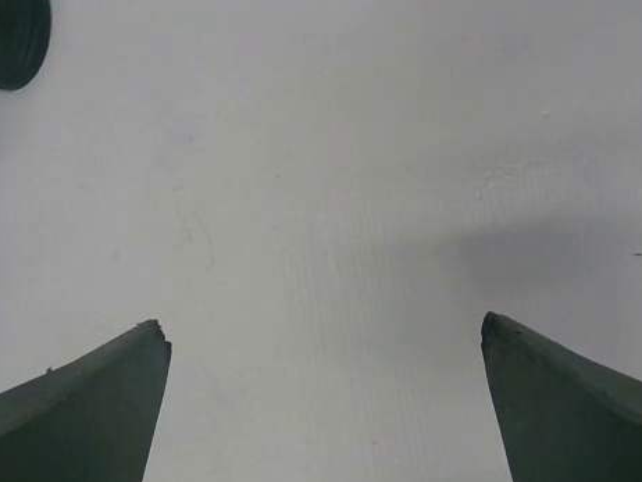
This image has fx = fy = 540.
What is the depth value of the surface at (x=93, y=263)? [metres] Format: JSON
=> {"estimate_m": 0.444}
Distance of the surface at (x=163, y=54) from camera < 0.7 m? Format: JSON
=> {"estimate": true}
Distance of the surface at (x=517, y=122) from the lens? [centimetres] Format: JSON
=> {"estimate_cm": 28.1}
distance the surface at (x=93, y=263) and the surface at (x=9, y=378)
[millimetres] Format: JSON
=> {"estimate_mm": 171}
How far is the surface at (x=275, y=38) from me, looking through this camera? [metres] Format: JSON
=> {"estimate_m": 0.350}
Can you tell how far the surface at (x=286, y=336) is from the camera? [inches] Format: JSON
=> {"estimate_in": 14.0}
